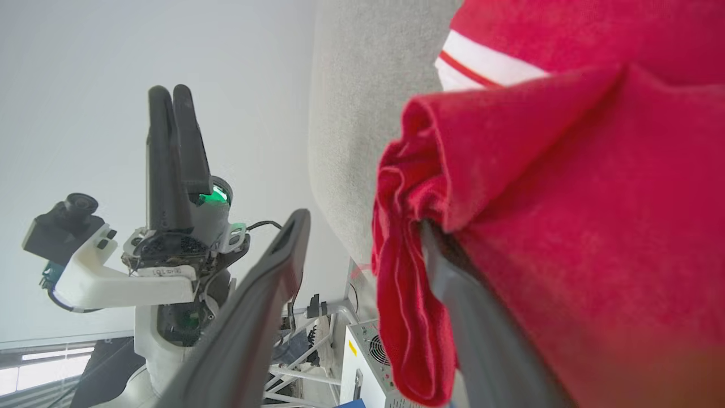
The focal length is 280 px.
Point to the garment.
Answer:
(566, 198)

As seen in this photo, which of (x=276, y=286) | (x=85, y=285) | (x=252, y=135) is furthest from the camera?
(x=252, y=135)

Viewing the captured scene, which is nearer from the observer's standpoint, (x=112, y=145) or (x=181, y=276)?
(x=181, y=276)

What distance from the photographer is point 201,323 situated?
206 mm

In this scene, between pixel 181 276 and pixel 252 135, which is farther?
pixel 252 135

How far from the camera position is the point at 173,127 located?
0.549 ft

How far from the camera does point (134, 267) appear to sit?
0.168 meters

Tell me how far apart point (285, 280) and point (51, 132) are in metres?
0.810

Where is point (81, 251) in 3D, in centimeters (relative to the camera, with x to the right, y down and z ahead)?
(-17.8, 3.3, 16.9)

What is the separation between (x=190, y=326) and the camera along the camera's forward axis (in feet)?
0.671

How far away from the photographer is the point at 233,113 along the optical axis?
0.641 m

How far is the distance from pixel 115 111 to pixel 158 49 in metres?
0.166

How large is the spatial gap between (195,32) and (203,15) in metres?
0.036

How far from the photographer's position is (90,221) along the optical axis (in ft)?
0.611

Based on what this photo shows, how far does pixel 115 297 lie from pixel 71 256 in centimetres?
4.9

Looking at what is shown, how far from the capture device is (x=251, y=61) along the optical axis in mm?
605

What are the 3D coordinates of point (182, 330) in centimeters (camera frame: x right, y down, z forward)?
(-13.5, 9.8, 20.4)

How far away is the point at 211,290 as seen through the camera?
0.669 ft
